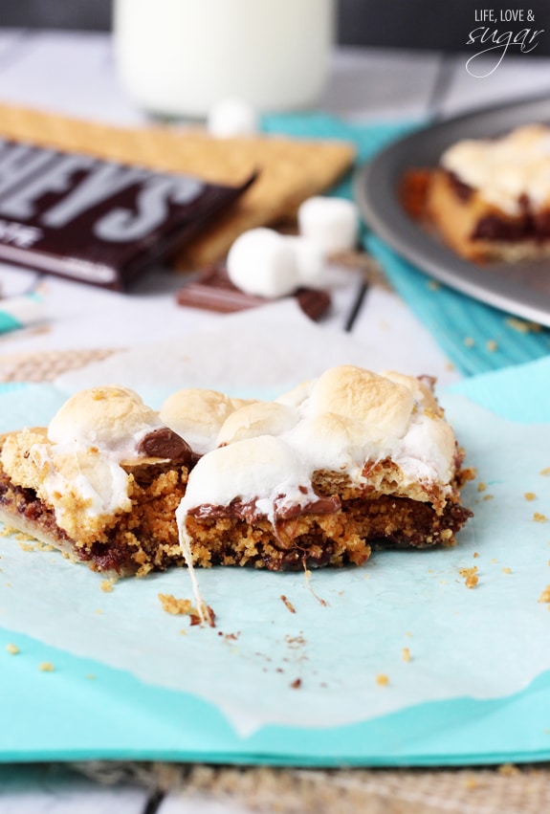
1. Estimate the distance between the camera and the chocolate chip located at (165, 446). I need it in millimeters. Digits only.
260
2. How far is the toasted marshmallow located at (249, 476) from where the picture was taken? I need it in millimeters. Digits only.
253
3. Please report the distance between the lens and the point at (449, 200). I need it in millimeters. Digits only.
410
